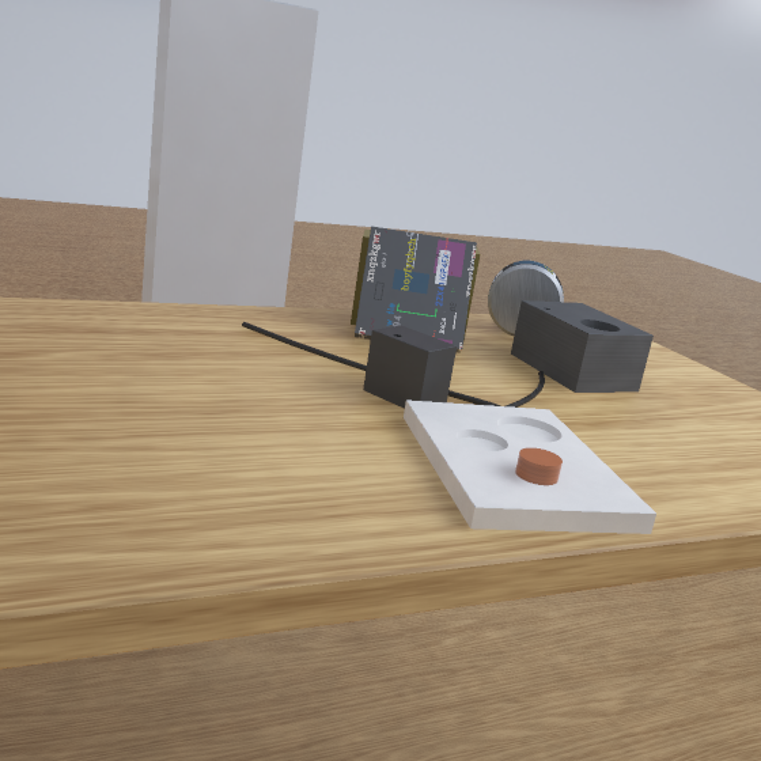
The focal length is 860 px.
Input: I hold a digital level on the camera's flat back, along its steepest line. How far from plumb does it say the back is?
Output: 19°
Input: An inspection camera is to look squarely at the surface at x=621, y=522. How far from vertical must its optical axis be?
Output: 90°
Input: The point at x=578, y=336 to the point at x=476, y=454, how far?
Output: 0.26 meters
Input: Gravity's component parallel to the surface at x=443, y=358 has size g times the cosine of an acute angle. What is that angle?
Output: 0°
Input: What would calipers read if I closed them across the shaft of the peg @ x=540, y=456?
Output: 0.03 meters
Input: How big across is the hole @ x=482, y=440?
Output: 0.04 meters
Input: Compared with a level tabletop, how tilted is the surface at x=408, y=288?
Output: 64°
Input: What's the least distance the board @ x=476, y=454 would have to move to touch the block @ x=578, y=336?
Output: 0.11 meters
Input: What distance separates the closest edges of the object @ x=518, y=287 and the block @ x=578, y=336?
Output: 0.03 meters
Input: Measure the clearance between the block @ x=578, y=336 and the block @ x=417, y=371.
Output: 0.16 meters
